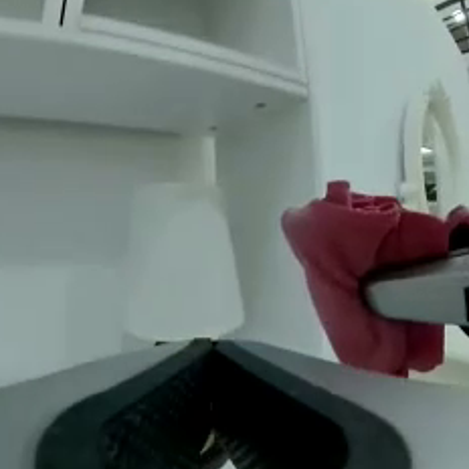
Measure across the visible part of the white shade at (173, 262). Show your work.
Real size ≈ 12.3 cm
Edge pixels: (128, 262), (235, 262)
Size in the image = 235 - 128 = 107 px
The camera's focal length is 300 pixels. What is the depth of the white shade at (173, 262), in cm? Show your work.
Depth = focal length · real size / size in the image = 300 · 12.3 / 107 = 34.5 cm
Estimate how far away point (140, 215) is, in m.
0.344
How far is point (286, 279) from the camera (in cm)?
39.5
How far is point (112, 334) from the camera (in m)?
0.472
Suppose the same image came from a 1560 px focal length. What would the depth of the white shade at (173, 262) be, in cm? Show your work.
Depth = focal length · real size / size in the image = 1560 · 12.3 / 107 = 179.3 cm
